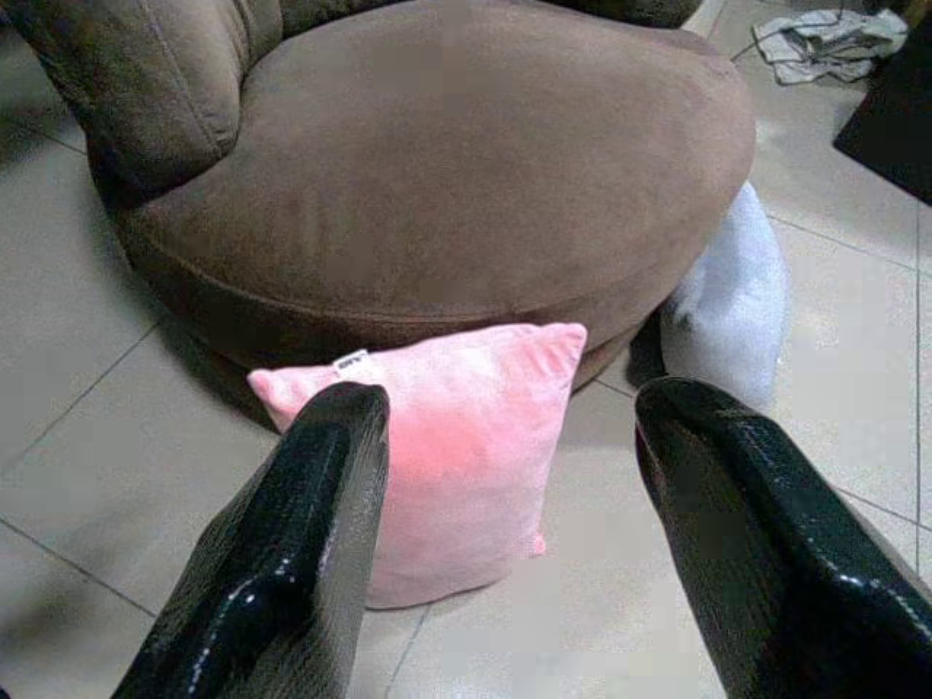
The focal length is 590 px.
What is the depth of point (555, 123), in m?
0.611
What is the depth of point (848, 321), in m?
1.045
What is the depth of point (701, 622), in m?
0.083
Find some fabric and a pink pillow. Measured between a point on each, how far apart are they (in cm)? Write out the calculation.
Fabric: pixel (444, 168), depth ≈ 56.0 cm
Pink pillow: pixel (476, 399), depth ≈ 49.6 cm
Difference across the image ≈ 21.5 cm
Depth difference = 56.0 - 49.6 = 6.4 cm
Distance = √(difference across the image² + depth difference²) = √(21.5² + 6.4²) = 22.4 cm
